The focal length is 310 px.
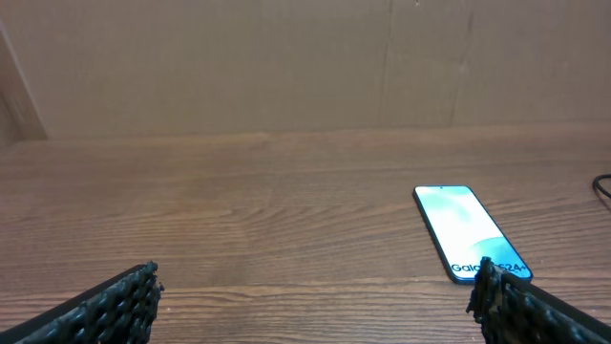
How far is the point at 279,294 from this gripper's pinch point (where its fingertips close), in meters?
0.211

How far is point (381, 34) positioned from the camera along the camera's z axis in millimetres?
543

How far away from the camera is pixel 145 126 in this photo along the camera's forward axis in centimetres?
61.3

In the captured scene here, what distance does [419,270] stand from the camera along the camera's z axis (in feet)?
1.010

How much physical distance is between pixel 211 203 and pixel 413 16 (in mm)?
453

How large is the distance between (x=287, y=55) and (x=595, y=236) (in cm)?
49.9

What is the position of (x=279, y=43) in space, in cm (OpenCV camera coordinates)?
(-4.8, -22.7, 54.5)

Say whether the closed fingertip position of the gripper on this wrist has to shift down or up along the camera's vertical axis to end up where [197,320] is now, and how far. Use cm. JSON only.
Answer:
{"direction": "down", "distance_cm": 9.5}

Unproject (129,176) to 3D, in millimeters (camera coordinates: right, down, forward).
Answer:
(-279, 6, 487)

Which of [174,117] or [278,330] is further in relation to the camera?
[174,117]

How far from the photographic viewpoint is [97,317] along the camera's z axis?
2.71 inches

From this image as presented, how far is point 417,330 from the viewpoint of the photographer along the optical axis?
25.5 cm

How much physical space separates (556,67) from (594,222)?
14.14 inches

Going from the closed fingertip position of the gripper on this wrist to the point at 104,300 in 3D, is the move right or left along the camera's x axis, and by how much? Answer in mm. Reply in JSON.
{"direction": "left", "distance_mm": 47}

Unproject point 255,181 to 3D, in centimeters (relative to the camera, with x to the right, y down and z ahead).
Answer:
(-7.6, 1.3, 46.3)

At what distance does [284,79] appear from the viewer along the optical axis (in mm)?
575

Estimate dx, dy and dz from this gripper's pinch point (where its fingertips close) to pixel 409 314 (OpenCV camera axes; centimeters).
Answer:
(9.0, 8.9, 17.2)

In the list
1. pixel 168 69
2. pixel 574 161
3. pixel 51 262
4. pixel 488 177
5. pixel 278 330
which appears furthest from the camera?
pixel 168 69

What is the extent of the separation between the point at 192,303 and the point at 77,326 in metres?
0.243

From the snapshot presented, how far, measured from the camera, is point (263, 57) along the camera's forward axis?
0.556 metres

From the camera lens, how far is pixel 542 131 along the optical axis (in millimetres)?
586

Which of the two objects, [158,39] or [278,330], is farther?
[158,39]

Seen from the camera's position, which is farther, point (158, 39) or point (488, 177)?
point (158, 39)

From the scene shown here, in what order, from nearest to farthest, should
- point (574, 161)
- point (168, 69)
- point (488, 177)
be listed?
point (488, 177)
point (574, 161)
point (168, 69)

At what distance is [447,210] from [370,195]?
97 mm

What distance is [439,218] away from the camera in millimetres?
364

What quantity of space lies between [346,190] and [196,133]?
350 mm
